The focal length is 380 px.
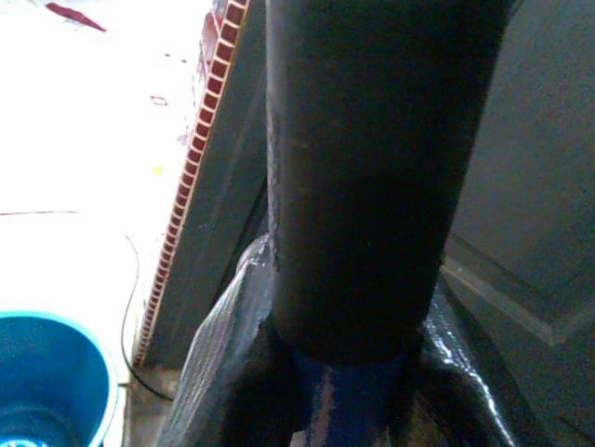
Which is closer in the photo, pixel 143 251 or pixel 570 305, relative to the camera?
pixel 570 305

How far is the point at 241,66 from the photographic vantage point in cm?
41.7

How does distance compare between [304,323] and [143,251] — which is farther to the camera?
[143,251]

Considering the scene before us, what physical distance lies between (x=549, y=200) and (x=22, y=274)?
3.414 feet

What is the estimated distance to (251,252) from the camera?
72 millimetres

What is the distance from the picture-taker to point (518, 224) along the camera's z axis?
0.41m

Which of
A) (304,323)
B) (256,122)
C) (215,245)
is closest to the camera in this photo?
(304,323)

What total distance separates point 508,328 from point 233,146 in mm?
410

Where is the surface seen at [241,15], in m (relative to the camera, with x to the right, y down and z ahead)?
(-0.057, -0.210, 0.383)

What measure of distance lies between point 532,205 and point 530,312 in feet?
0.44

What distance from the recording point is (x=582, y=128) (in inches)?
13.74

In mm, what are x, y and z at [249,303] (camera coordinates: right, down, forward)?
(-8, 14, 62)

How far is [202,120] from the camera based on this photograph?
0.45 m

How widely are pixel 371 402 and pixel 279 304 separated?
2.3 cm

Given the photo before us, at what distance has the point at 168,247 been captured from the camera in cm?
59.2

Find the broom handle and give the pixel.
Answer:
(358, 177)

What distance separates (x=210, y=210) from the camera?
1.800 feet

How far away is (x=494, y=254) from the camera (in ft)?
1.43
